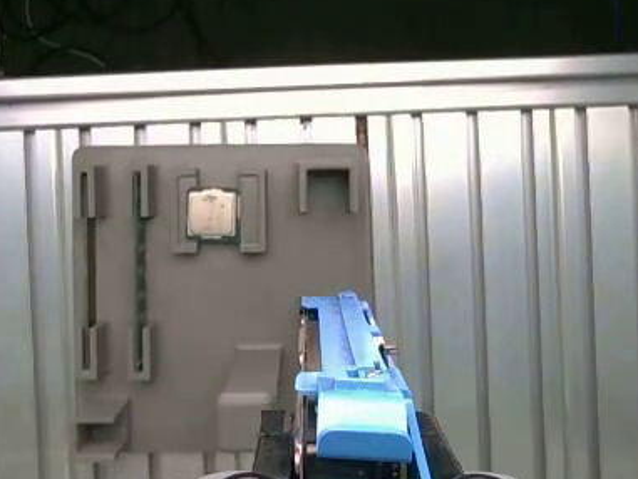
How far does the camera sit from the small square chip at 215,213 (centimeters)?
Depth: 45.6 centimeters.
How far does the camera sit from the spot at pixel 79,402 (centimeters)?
Depth: 46.1 centimeters.
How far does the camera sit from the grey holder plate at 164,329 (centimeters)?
Depth: 47.3 centimeters.
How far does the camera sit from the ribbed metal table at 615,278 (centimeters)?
Depth: 48.7 centimeters.
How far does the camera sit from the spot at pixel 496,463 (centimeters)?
Depth: 49.5 centimeters.
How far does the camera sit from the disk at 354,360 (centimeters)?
Depth: 15.8 centimeters.
